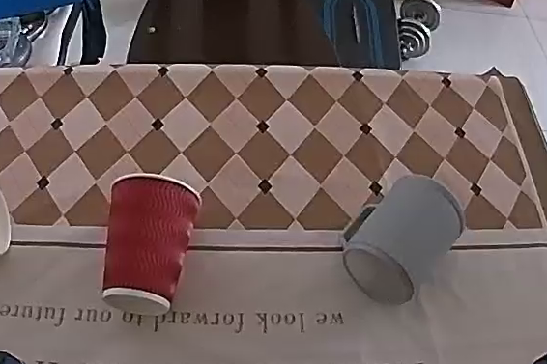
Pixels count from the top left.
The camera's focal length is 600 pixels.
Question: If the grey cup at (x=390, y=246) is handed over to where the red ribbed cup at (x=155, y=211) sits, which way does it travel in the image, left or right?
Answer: left

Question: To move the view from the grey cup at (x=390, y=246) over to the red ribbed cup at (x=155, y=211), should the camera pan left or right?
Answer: left

